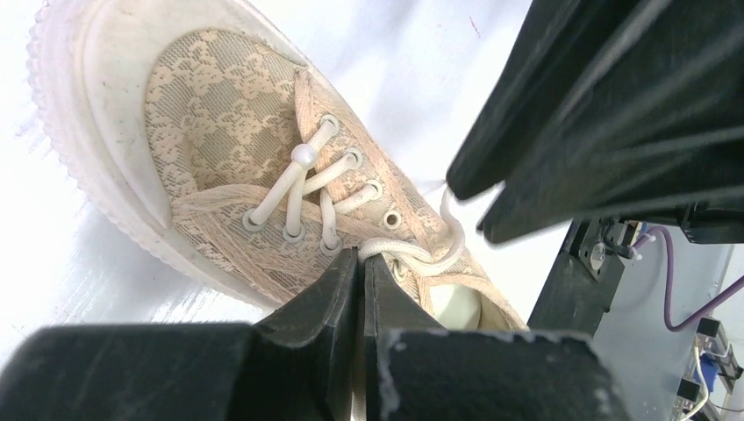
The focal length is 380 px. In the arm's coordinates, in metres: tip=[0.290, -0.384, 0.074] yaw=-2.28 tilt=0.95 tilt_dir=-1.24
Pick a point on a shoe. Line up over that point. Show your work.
Shoe: pixel (220, 153)
Where the gripper would land: (298, 234)
Error right in the image ≈ -0.046 m
Error up in the image ≈ 0.040 m
Image right, in the arm's axes = (cos(yaw), sin(yaw)) = (cos(-2.28), sin(-2.28)) = (-0.651, -0.759)
Image up, in the arm's axes = (-sin(yaw), cos(yaw)) = (0.759, -0.651)
Move = error right × image right + error up × image up = -0.046 × (-0.651, -0.759) + 0.040 × (0.759, -0.651) = (0.060, 0.009) m
Target = tip + move = (0.290, -0.384) + (0.060, 0.009) = (0.350, -0.375) m
Distance to move = √(0.060² + 0.009²) = 0.061 m
Lined up to begin with (within 0.02 m)? 0.061 ≥ 0.02, so no
